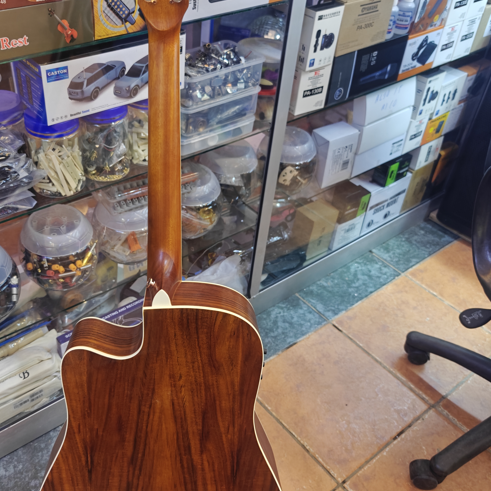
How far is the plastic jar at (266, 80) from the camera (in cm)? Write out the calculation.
Opposite edges: (266, 38), (257, 120)
True span ≈ 19.0 cm
Span in the image = √((266 - 257)² + (120 - 38)²) = 82 px
Focal length ≈ 560 px
Distance from the camera = focal length · true span / span in the image = 560 · 19.0 / 82 = 129.8 cm
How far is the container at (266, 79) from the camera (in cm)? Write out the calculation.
Opposite edges: (267, 38), (257, 120)
True span ≈ 18.9 cm
Span in the image = √((267 - 257)² + (120 - 38)²) = 83 px
Distance from the camera = focal length · true span / span in the image = 560 · 18.9 / 83 = 127.5 cm
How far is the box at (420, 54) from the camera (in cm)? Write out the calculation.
Opposite edges: (443, 28), (398, 80)
True span ≈ 18.0 cm
Span in the image = √((443 - 398)² + (80 - 28)²) = 69 px
Distance from the camera = focal length · true span / span in the image = 560 · 18.0 / 69 = 146.1 cm
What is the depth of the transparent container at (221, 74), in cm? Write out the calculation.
Opposite edges: (181, 90), (262, 62)
True span ≈ 16.8 cm
Span in the image = √((262 - 181)² + (90 - 62)²) = 86 px
Distance from the camera = focal length · true span / span in the image = 560 · 16.8 / 86 = 109.4 cm
